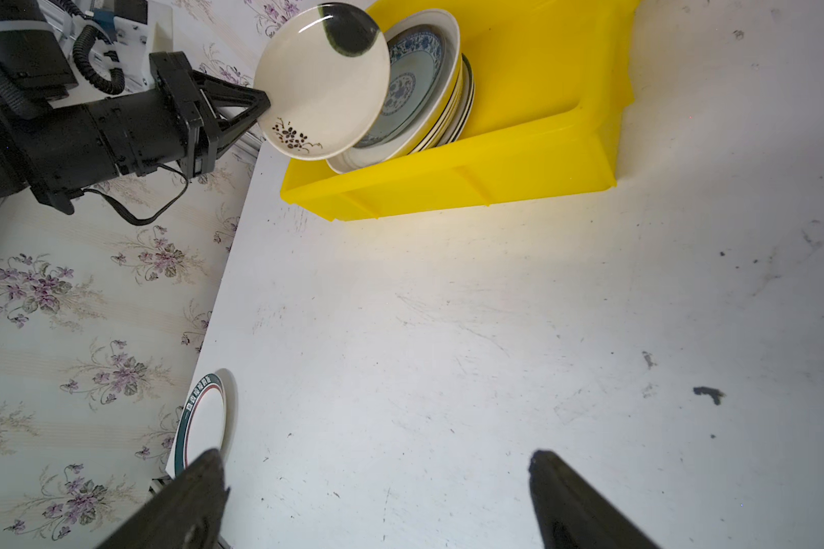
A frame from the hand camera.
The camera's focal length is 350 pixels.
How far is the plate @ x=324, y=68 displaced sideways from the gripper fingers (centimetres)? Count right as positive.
-4.7
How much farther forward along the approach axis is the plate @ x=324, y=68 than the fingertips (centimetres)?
34.8
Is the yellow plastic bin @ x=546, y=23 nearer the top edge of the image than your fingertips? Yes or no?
yes
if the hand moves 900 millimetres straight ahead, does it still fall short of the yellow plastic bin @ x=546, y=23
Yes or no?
no
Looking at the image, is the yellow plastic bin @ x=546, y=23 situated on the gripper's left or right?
right
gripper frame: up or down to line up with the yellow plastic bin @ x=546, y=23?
up
